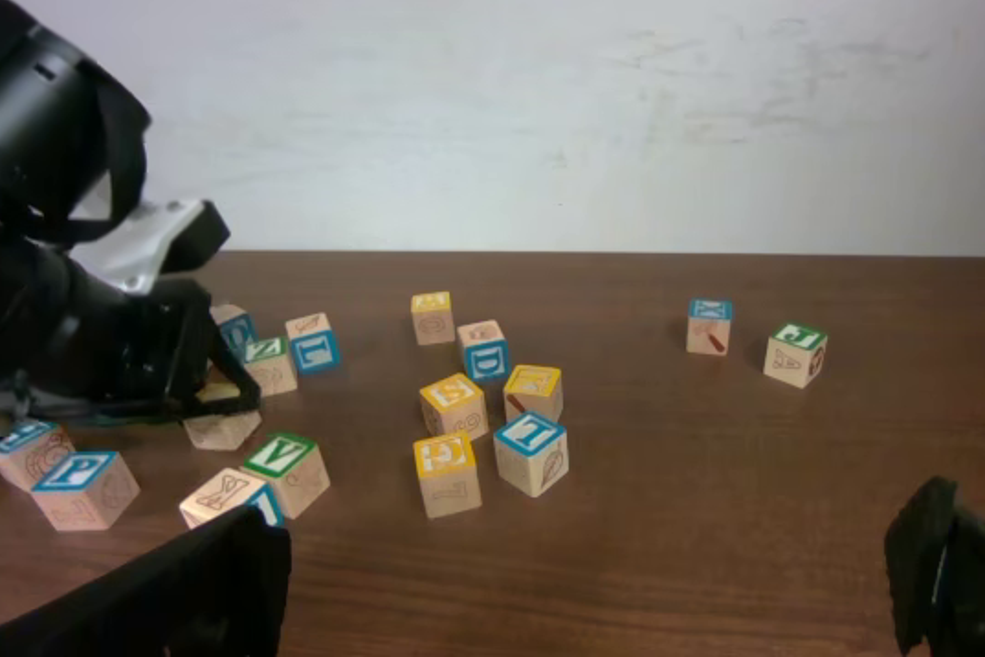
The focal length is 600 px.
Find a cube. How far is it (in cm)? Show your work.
Location: (532, 437)
Edges: (504, 479), (559, 424)
Span in pixels = sqrt((559 - 504)**2 + (479 - 424)**2) = 78 px
Actual span ~ 4.4 cm
Depth = focal length * actual span / span in pixels = 600 * 4.4 / 78 = 33.8 cm
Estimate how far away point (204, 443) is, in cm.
37.8
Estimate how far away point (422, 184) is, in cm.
61.5
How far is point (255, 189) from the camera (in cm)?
63.9
